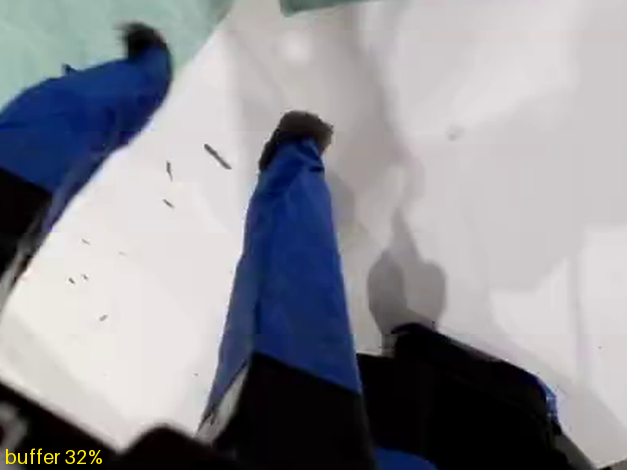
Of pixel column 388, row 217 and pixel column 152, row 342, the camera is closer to pixel column 388, row 217.
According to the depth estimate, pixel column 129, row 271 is 37 cm from the camera.
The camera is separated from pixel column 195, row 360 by 39 cm.
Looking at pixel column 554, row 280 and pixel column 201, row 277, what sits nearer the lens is pixel column 554, row 280.
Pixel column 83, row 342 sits 40 cm from the camera.
